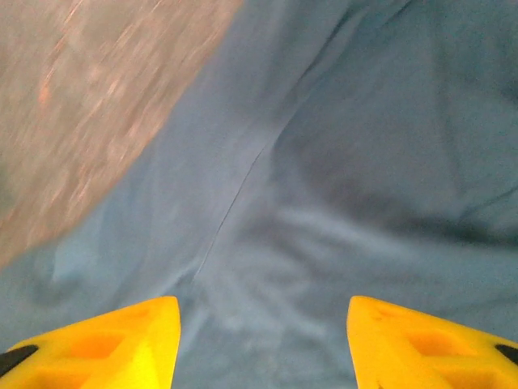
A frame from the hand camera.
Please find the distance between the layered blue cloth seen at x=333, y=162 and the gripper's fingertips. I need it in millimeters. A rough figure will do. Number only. 107
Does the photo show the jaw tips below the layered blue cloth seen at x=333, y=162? yes
